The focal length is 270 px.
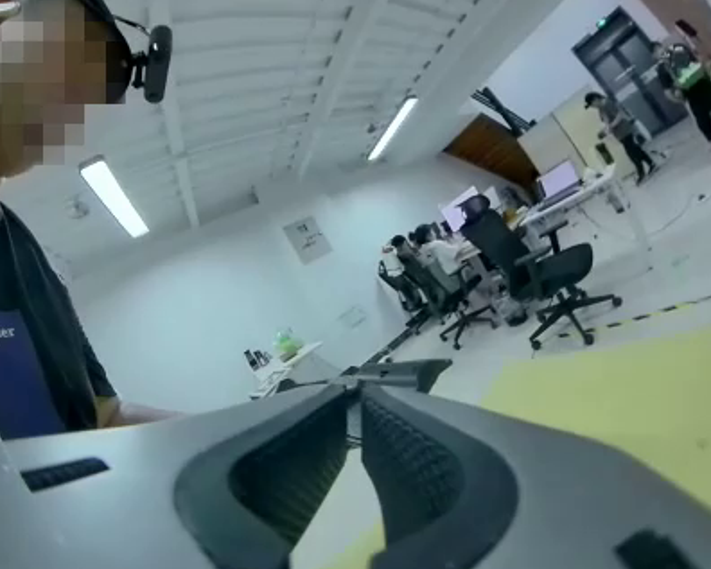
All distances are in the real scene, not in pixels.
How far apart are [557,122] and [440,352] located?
483.0 centimetres

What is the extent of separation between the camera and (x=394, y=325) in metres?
3.81

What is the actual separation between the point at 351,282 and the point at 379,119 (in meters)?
2.41

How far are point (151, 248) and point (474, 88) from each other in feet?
16.23

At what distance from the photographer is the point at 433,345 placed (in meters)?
2.98

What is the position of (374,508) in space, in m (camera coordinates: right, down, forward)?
(0.115, 1.281, 1.323)

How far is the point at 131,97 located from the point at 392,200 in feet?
12.42

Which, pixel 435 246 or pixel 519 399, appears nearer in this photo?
pixel 519 399

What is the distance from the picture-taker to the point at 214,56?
1.41m

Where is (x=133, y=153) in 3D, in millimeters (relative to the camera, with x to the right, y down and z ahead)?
(-1911, -1095, 1756)

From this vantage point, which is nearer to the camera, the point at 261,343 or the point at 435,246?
the point at 435,246

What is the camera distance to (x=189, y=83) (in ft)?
4.92

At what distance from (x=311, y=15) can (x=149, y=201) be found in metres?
2.47

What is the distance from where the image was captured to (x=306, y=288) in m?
3.48

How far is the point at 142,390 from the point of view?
8.173ft

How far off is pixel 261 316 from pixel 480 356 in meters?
2.43

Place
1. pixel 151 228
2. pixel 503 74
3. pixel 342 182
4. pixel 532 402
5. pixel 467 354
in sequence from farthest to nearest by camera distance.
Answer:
pixel 503 74 > pixel 342 182 > pixel 151 228 > pixel 467 354 > pixel 532 402

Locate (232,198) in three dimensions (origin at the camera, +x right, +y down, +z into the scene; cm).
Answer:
(-172.5, -119.2, 345.7)

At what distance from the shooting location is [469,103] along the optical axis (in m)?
4.40

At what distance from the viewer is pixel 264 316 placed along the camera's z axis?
126.14 inches

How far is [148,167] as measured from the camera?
193.0 centimetres

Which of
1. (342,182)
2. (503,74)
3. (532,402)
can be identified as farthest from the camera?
(503,74)

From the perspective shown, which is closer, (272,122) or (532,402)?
(532,402)
